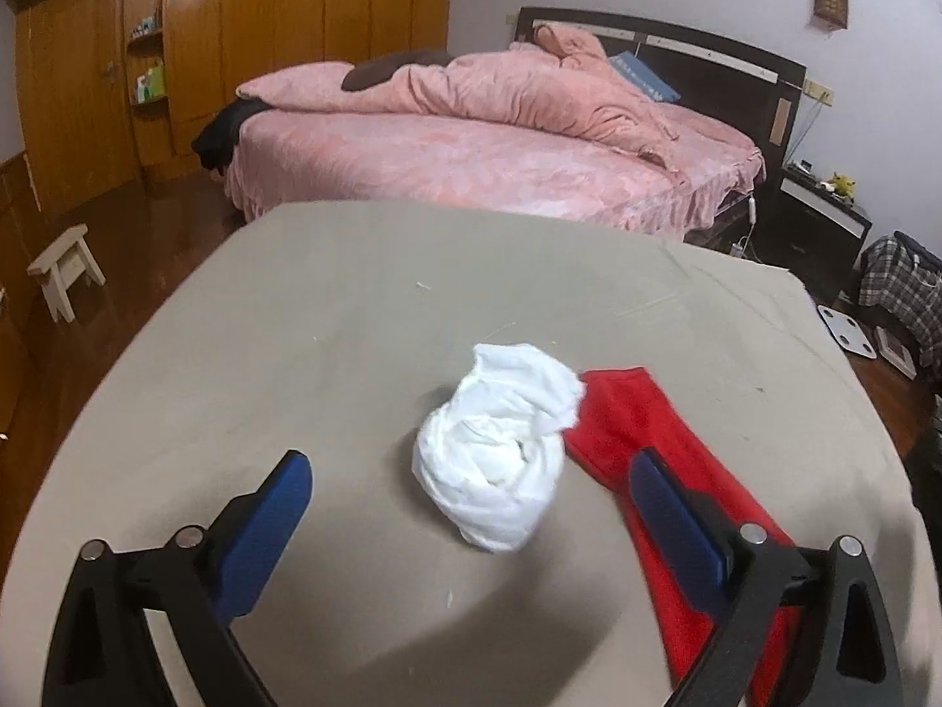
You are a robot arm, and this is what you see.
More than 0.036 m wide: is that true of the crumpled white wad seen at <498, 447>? Yes.
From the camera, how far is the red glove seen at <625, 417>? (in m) 0.171 m.
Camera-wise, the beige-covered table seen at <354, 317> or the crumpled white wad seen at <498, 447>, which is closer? The crumpled white wad.
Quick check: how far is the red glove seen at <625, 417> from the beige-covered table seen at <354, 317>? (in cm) 16.3 cm.
